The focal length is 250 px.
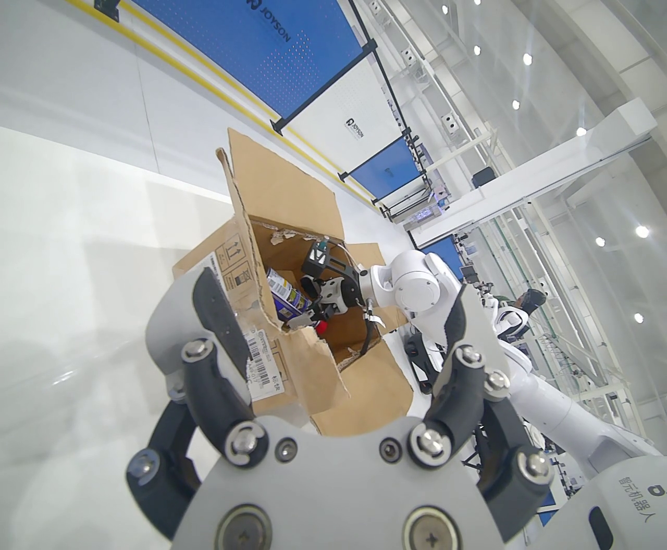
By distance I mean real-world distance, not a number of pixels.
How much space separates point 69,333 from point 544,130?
8.649 m

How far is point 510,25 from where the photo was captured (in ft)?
17.995

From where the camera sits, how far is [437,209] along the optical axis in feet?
20.289

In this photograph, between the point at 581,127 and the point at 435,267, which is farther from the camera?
the point at 581,127

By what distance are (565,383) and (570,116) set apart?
7.118 m

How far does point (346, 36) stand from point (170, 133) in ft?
5.155

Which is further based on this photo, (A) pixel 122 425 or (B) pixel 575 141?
(B) pixel 575 141

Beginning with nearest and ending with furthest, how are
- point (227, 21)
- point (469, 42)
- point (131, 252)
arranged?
point (131, 252) < point (227, 21) < point (469, 42)

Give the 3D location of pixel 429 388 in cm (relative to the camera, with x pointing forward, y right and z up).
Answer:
(271.3, 99.1, -124.3)

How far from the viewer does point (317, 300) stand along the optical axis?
0.469 metres

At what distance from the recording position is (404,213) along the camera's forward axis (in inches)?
228.02

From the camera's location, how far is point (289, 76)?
80.49 inches

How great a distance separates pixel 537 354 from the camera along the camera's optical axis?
7.062 m

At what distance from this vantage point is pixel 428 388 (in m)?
2.721

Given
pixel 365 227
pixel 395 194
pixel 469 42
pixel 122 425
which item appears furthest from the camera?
pixel 469 42

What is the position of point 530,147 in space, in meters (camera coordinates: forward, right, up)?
(6.045, 4.853, 3.263)

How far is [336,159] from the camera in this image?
331.9 centimetres

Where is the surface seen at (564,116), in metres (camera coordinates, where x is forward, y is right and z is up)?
(5.443, 5.362, 3.809)

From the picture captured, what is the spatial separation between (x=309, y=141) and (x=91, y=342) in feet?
10.042

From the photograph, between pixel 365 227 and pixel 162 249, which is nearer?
pixel 162 249

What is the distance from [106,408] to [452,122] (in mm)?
8252

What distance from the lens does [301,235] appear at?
459 millimetres

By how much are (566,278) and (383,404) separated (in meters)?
8.599
